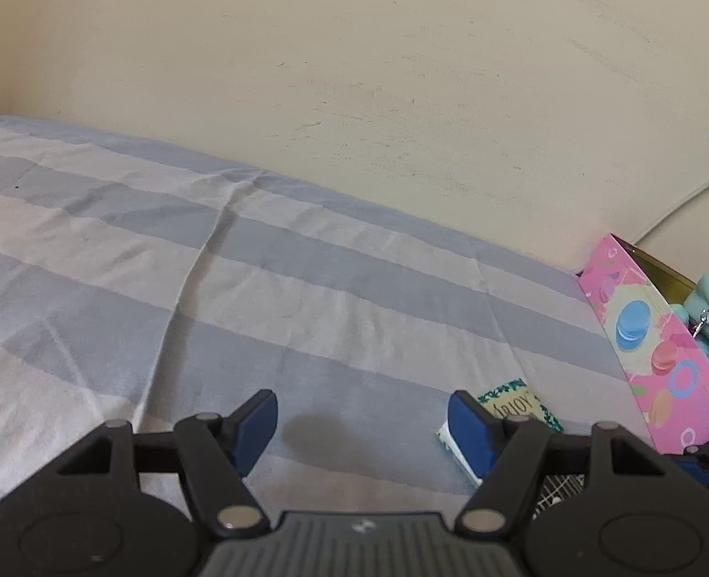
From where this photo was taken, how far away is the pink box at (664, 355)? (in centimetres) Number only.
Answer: 25.2
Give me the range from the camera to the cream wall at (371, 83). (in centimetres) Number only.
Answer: 35.0
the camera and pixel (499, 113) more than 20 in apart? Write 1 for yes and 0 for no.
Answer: 0
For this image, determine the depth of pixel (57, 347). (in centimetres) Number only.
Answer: 15.5
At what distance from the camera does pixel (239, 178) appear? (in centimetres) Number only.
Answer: 35.6
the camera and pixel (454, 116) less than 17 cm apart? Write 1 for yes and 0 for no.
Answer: 0
